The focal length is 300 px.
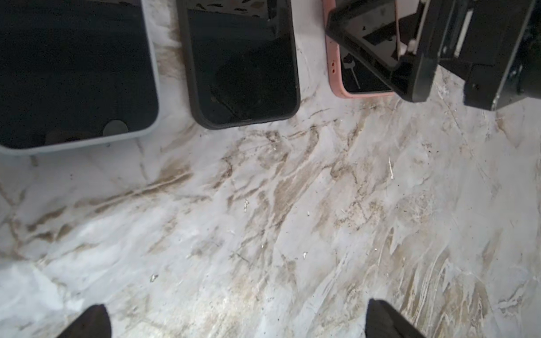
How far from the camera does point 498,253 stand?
1.285 ft

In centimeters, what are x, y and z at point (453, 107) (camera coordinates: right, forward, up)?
(18.5, 32.7, 6.0)

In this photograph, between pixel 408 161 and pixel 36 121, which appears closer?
pixel 36 121

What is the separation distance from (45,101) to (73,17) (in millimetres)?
37

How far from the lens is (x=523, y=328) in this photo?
43.5 cm

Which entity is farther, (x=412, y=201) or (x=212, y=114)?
(x=412, y=201)

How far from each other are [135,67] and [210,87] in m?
0.039

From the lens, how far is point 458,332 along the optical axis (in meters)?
0.340

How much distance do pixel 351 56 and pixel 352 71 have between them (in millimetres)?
10

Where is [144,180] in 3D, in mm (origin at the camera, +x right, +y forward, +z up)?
(-66, 150, -6)

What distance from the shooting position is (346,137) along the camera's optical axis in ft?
0.773

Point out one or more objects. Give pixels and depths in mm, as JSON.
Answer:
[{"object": "black case", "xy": [234, 10], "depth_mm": 164}, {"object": "pale case", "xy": [50, 10], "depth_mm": 117}]

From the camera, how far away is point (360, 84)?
231 millimetres

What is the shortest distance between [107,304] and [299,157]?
13.8 cm

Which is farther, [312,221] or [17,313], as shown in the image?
[312,221]

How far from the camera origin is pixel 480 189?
1.188ft

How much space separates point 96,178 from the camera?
0.447 ft

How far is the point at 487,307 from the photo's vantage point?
0.376 metres
